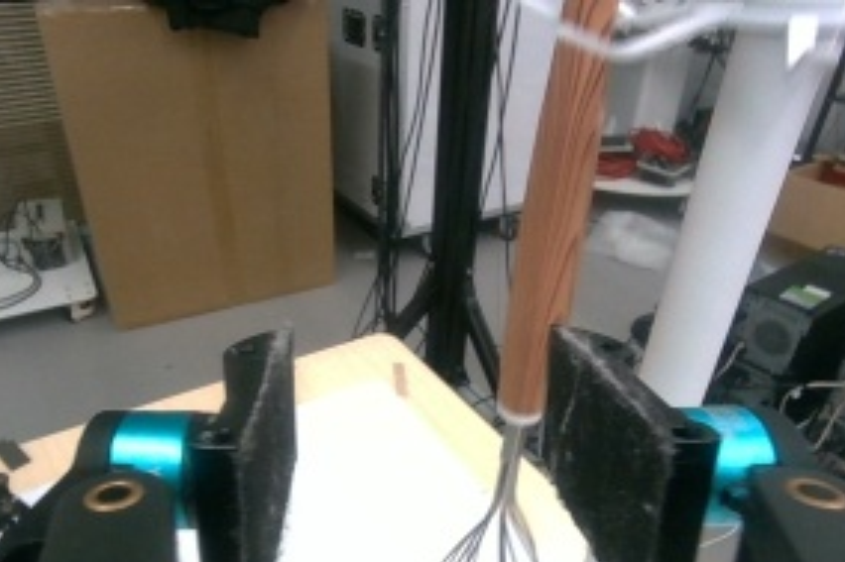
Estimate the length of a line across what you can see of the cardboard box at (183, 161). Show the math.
Physical span ~ 70.6 cm
Edges: (74, 165), (327, 156)
Span in the image = sqrt((327 - 74)**2 + (165 - 156)**2) = 253 px
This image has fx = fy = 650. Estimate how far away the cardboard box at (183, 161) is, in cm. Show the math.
Depth = focal length * physical span / span in the image = 650 * 70.6 / 253 = 181.4 cm
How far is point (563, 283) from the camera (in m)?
0.180
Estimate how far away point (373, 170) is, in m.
2.236
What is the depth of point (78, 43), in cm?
152.0
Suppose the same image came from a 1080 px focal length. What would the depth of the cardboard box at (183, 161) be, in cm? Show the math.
Depth = focal length * physical span / span in the image = 1080 * 70.6 / 253 = 301.4 cm
